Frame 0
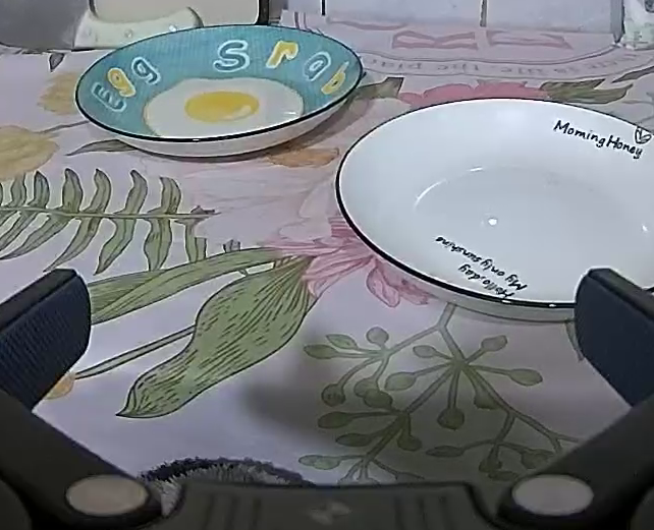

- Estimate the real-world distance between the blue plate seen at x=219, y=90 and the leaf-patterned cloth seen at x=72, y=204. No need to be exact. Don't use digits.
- Sixteen centimetres.
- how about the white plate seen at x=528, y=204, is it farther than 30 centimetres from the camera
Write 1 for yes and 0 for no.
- 1
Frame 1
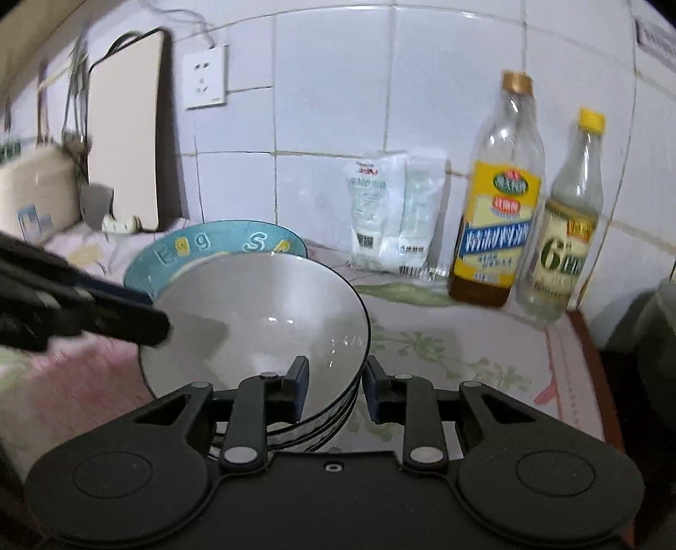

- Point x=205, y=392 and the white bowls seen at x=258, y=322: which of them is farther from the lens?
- The white bowls seen at x=258, y=322.
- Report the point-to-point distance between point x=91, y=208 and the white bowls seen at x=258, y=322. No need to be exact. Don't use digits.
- Sixty-two centimetres.
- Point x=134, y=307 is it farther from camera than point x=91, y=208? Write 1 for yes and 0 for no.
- 0
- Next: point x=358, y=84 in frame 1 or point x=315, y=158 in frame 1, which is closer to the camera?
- Point x=358, y=84 in frame 1.
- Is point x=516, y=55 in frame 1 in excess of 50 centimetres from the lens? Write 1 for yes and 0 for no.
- 0
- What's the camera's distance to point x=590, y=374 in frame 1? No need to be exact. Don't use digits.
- Twenty-four centimetres.
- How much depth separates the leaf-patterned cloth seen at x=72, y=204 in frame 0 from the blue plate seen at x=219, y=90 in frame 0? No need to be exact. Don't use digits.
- Eleven centimetres.
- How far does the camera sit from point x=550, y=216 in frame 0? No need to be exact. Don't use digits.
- Forty-one centimetres.
